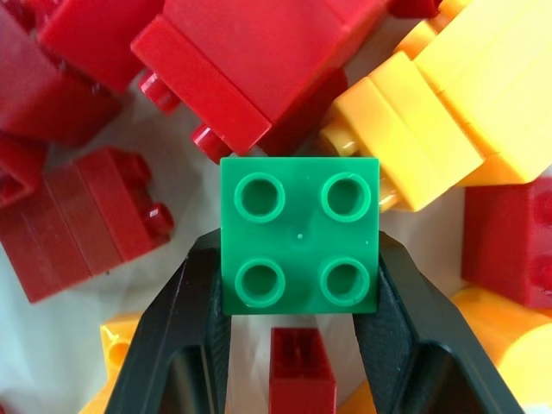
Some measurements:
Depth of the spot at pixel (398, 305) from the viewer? 6.4 centimetres
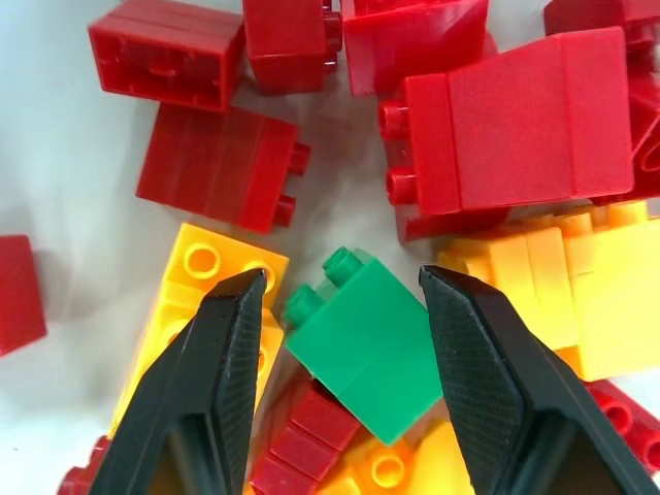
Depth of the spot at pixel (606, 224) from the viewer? 10.2 centimetres
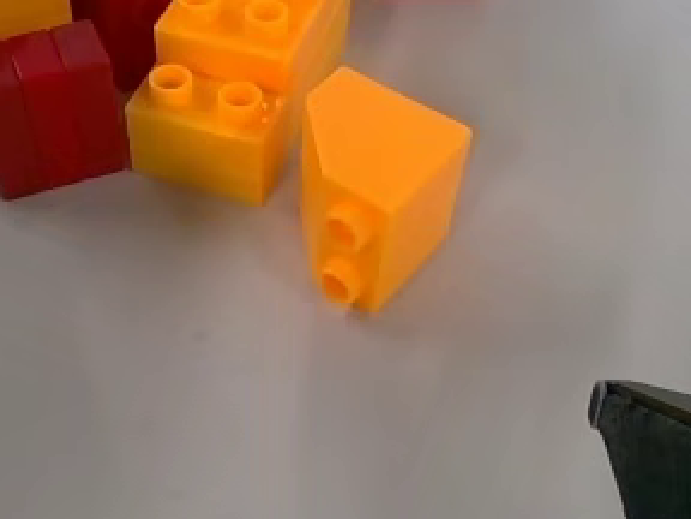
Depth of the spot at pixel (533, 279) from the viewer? 19.7 centimetres
